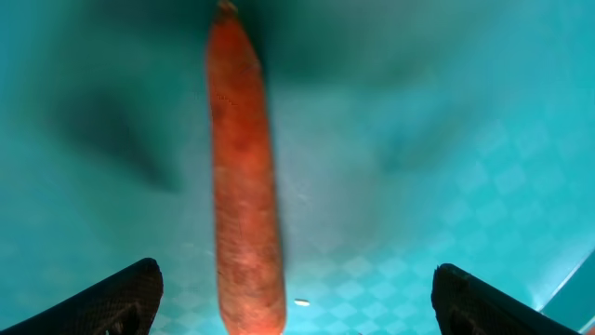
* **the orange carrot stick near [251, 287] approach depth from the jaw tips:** 9 mm
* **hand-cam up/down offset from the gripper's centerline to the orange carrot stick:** down: 15 mm
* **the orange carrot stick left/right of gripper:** left
